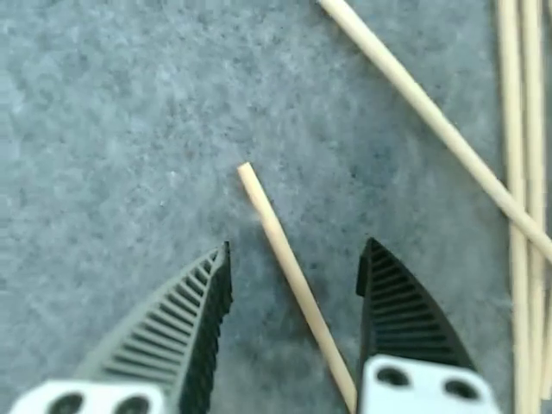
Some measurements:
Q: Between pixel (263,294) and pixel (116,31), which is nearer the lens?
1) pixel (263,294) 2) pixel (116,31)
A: 2
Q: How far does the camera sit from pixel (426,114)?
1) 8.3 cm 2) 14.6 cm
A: 2
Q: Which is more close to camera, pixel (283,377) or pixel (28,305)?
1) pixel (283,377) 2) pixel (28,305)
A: 2
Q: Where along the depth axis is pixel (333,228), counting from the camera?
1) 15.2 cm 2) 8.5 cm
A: 1
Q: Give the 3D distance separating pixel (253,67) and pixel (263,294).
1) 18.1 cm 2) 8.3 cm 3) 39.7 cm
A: 2
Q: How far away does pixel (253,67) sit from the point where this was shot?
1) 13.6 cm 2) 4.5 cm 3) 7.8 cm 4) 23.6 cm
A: 1
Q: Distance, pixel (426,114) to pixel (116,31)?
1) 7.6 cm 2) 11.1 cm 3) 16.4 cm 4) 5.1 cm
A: 2
